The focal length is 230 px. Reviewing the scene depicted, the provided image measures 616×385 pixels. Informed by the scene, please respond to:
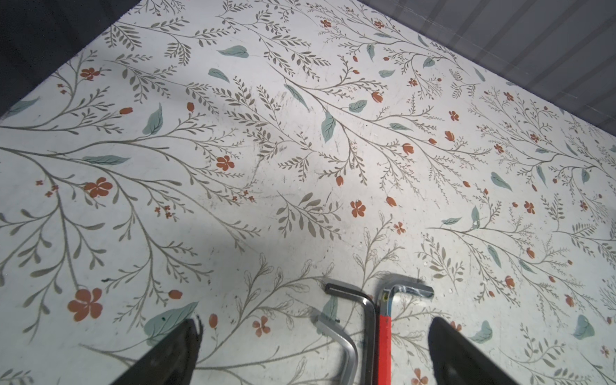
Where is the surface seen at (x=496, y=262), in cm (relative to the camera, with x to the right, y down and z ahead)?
(19.8, 6.9, 24.0)

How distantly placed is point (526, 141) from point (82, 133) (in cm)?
52.4

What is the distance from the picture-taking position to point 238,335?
6.37 inches

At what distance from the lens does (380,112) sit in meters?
0.29

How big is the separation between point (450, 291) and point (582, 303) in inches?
6.79

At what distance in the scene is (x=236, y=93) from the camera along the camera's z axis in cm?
24.4

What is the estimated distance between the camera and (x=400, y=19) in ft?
1.38

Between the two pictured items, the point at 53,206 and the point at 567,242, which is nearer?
the point at 53,206

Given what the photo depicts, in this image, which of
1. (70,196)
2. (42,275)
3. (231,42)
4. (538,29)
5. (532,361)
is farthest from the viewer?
(538,29)

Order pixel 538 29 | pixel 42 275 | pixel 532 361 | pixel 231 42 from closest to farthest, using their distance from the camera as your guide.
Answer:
pixel 42 275 < pixel 532 361 < pixel 231 42 < pixel 538 29

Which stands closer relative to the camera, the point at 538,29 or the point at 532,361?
the point at 532,361

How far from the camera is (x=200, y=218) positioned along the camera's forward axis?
0.19 meters

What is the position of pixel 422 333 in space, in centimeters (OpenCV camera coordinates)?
(9.6, 11.1, 19.3)

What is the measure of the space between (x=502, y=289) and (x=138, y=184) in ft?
1.13

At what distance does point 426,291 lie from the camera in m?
0.19

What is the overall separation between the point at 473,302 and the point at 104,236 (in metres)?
0.31

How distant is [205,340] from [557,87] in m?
0.65

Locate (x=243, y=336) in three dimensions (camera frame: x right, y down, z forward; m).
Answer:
(-0.044, 0.094, 0.162)

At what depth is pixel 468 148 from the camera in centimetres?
30.1

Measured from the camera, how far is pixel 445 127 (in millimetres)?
307

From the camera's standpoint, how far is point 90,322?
14.6cm

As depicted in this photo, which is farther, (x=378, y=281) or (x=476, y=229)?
(x=476, y=229)

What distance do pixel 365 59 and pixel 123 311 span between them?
1.161 feet
